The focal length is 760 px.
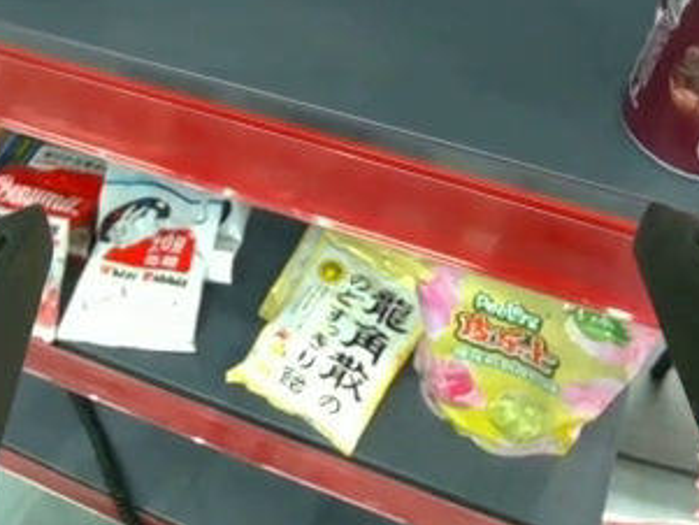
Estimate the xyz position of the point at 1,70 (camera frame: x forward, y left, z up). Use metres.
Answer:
(0.332, 0.160, 0.088)

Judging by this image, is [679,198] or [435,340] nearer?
[679,198]

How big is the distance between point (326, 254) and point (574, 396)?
0.875 feet

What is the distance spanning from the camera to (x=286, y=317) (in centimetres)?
69.6

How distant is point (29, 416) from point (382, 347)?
0.671m

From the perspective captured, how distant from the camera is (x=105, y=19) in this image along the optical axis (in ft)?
1.100

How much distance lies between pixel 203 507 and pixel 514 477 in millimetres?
533

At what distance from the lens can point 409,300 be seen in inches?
28.05

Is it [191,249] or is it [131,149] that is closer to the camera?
[131,149]

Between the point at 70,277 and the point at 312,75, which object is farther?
the point at 70,277

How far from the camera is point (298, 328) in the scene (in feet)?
2.261

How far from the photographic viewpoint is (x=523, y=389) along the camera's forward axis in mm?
588

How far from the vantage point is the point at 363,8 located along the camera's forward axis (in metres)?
0.341

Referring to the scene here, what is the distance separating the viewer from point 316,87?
310 mm

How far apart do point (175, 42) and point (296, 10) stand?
0.057 m

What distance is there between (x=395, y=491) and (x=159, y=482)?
510mm

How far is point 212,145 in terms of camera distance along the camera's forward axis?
31.6cm

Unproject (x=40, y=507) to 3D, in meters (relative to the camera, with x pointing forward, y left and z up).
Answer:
(1.103, 0.467, -0.370)

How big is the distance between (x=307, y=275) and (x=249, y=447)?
0.167 meters

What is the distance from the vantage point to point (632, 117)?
11.54 inches

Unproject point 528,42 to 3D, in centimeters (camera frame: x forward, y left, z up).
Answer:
(32.9, -7.4, 9.3)
